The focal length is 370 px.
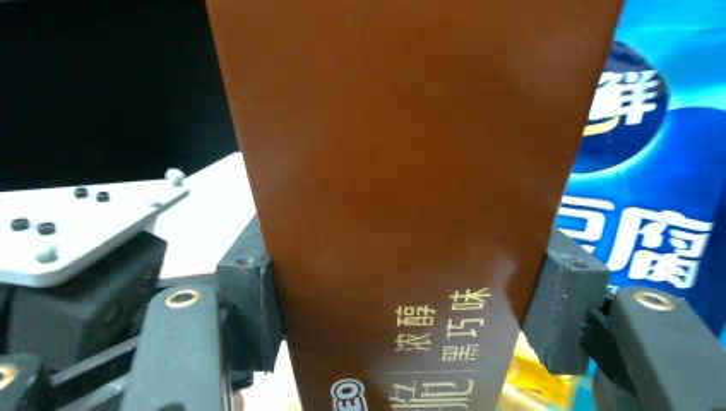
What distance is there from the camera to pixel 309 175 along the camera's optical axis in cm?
6.4

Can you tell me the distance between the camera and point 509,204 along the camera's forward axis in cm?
6.7

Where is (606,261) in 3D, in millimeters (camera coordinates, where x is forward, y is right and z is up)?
(184, 122, -27)

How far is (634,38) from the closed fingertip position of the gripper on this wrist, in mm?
141

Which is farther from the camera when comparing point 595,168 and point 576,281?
point 595,168

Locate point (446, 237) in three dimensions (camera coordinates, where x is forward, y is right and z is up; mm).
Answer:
(72, 16, -6)

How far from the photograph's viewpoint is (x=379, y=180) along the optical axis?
6.5 centimetres

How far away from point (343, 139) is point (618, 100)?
16.6cm

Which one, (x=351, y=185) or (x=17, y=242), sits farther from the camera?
(x=17, y=242)

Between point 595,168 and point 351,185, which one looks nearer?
point 351,185

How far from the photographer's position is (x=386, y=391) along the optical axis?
99mm

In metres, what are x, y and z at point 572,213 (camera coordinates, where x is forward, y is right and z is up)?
(0.189, 0.108, -0.003)

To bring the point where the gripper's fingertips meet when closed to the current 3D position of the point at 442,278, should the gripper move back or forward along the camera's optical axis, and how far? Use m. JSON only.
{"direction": "back", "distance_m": 0.035}

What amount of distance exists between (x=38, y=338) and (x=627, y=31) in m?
0.235

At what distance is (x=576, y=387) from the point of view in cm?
16.0

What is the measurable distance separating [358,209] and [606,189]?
0.535ft

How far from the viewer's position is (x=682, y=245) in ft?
0.535

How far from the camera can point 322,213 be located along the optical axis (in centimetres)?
6.8

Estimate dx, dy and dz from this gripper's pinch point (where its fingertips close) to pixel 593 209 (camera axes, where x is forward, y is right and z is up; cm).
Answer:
(7.2, 10.6, 0.7)

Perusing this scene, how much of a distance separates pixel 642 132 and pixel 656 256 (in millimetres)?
57

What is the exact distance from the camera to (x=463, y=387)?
0.100 meters

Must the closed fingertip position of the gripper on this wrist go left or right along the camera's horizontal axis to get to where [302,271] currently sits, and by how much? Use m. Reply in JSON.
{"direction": "left", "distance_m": 0.021}

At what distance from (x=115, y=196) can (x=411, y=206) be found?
3.98 inches

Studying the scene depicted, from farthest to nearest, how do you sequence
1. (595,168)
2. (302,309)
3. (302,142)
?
(595,168) > (302,309) > (302,142)

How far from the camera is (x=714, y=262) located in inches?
6.39

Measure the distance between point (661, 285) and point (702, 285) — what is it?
1.5 cm

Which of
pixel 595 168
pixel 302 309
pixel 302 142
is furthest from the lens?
pixel 595 168
